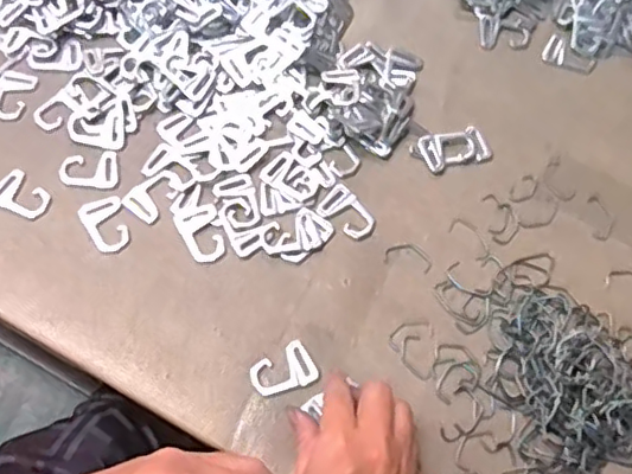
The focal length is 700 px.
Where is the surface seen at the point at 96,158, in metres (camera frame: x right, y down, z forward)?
(-0.167, -0.060, 0.524)

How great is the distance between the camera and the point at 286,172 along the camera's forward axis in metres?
0.53

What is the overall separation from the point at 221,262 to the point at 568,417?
0.26 meters

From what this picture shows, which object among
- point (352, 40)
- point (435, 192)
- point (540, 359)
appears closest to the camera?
point (540, 359)

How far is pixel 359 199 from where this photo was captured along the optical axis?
521 mm

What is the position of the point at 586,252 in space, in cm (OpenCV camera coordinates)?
(19.8, 1.2, 51.5)

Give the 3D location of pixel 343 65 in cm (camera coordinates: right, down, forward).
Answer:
(2.2, -13.8, 56.3)

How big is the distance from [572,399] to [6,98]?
1.540 ft

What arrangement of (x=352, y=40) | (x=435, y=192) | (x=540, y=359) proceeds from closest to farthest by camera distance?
(x=540, y=359), (x=435, y=192), (x=352, y=40)

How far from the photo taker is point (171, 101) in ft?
1.79

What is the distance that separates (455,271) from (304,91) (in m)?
0.18

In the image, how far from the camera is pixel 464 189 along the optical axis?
530 millimetres

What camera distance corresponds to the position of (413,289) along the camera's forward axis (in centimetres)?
49.5

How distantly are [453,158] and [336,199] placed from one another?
98mm

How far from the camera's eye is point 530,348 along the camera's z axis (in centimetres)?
47.7

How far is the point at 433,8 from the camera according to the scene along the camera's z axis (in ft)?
1.99

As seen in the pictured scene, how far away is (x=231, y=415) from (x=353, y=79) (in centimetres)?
27.5

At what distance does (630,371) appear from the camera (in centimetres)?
47.6

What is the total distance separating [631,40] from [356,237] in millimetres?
301

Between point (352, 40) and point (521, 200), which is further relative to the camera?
point (352, 40)

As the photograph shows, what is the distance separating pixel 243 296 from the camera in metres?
0.49

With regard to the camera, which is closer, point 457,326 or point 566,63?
point 457,326

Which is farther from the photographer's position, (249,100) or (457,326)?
(249,100)
